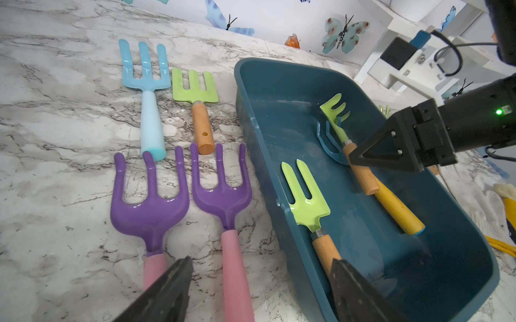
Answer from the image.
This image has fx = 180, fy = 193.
The gripper lines up with the pink handle by moving to the left.
The horizontal direction the green hand rake must move in the image to reach the pink handle is left.
camera-frame move from the storage box at [279, 111] to the pink handle at [237, 278]: 2.2 inches left, 7.4 inches down and 6.7 inches back
Toward the pink handle, the green hand rake must move in the image in this vertical direction: down.
Pushing the pink handle to the green hand rake moves it, in depth from the camera, farther
